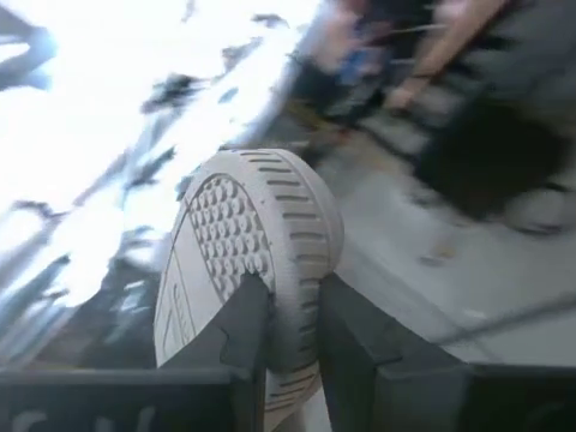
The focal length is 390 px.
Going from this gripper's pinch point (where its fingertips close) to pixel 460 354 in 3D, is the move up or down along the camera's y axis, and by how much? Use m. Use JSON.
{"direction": "down", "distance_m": 0.653}

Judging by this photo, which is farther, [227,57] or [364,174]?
[364,174]

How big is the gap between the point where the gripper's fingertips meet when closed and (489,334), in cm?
205.1

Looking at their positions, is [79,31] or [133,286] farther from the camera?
[133,286]

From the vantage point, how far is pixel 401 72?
3.000 meters

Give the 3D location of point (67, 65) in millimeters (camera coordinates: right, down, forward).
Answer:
(-1754, -1200, 2943)

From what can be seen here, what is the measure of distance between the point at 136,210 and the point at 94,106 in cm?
133.6

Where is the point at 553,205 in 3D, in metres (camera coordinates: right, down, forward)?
(1.293, -0.049, 1.997)

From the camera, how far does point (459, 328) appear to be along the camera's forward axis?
81.22 inches

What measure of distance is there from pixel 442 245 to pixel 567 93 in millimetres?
1190

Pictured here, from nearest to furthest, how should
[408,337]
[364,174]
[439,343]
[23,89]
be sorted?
[408,337], [439,343], [23,89], [364,174]

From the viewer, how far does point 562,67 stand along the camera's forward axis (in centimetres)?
254.8

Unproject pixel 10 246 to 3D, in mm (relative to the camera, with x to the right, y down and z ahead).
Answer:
(-2522, 278, 3297)

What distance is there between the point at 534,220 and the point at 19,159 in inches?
142.89

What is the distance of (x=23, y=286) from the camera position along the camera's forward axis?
3.540 metres

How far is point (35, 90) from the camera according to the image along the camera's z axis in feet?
9.373

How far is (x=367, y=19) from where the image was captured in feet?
9.563

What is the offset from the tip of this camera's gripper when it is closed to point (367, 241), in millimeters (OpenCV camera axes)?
(797, 244, 3907)

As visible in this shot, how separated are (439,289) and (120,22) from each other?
10.243 ft

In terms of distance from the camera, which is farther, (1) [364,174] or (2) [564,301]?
(1) [364,174]

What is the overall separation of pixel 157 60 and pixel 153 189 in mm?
1398

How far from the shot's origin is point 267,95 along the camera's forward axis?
13.568ft

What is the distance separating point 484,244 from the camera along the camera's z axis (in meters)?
2.343

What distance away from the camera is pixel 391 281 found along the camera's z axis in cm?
306.3

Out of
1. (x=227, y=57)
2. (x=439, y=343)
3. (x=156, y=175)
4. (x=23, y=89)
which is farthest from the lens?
(x=156, y=175)

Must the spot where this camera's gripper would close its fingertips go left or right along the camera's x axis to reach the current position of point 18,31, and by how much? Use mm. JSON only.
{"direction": "left", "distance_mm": 1898}

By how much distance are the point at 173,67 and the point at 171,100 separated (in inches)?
12.28
